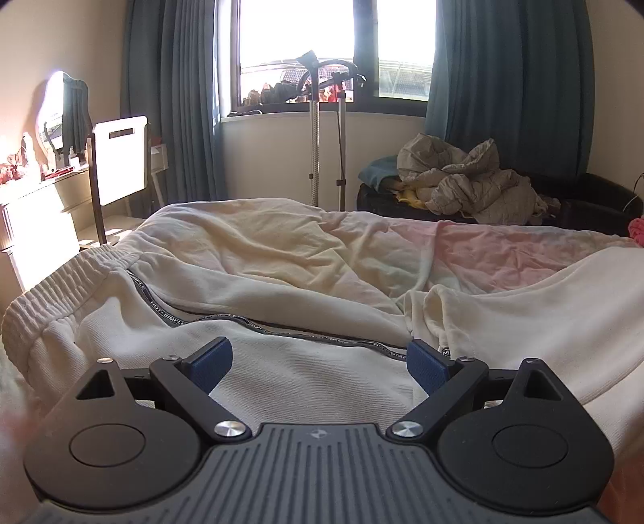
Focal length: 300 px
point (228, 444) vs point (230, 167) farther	point (230, 167)
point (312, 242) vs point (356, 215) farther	point (356, 215)
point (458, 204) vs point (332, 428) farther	point (458, 204)
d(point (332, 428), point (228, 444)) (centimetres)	2.4
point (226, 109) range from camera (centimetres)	158.7
